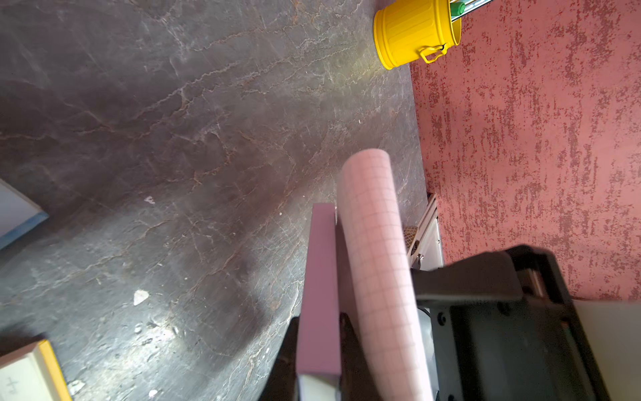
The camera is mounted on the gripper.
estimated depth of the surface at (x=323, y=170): 288 mm
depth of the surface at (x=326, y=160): 292 mm
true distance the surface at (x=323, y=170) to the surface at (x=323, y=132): 46 mm
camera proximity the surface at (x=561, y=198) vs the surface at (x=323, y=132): the surface at (x=323, y=132)
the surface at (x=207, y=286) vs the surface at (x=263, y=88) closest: the surface at (x=207, y=286)
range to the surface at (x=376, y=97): 398 mm
